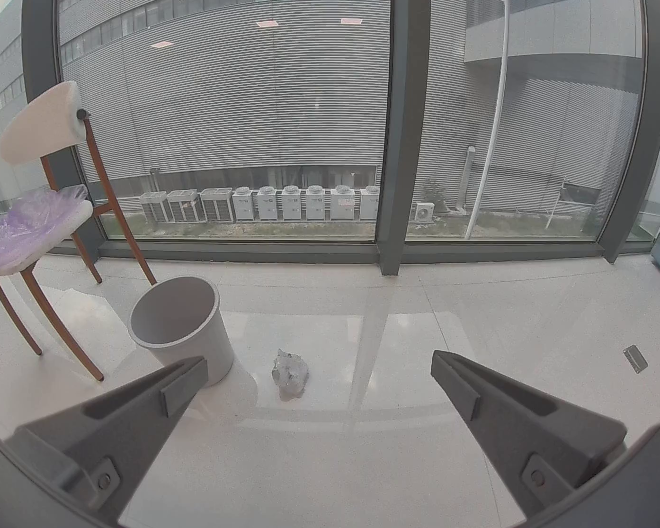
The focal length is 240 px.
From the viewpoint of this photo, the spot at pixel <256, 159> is 84.3 centimetres away.
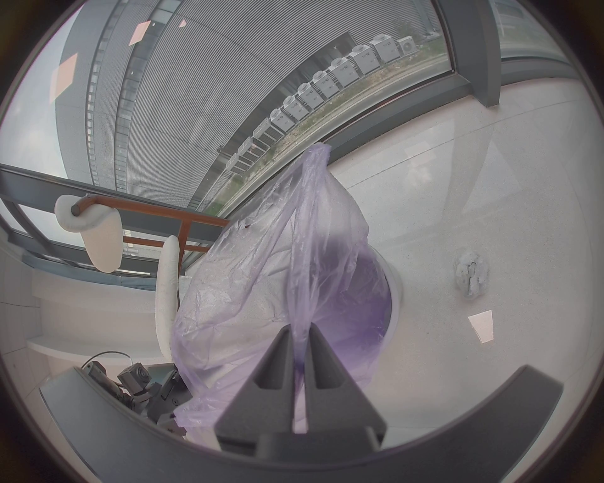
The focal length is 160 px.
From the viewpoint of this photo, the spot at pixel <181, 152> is 51.1 centimetres away.
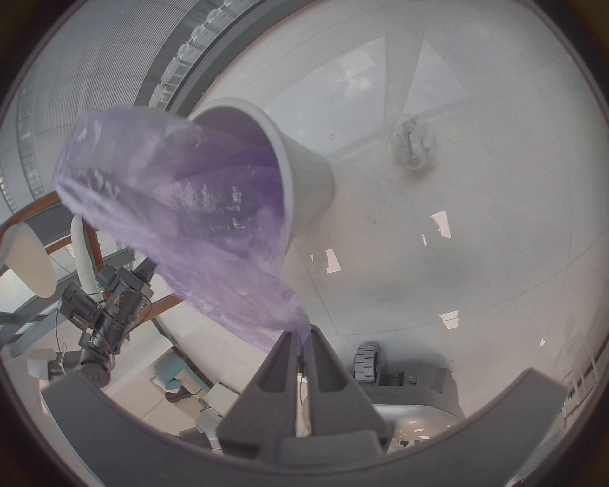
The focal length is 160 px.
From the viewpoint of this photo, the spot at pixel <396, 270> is 34.5 centimetres away.
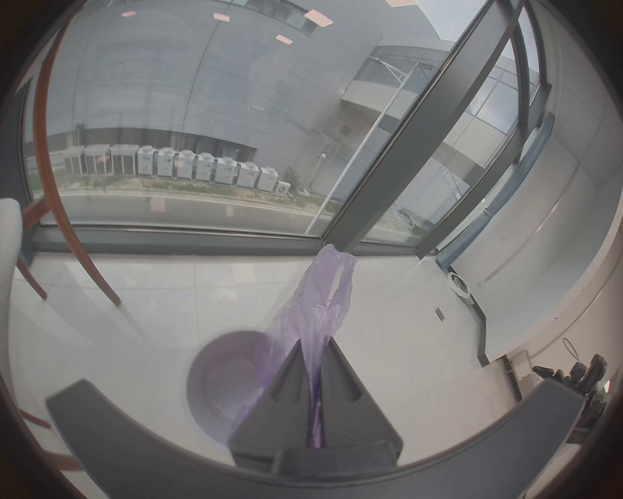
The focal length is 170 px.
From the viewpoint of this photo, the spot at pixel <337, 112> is 46.2 centimetres away.
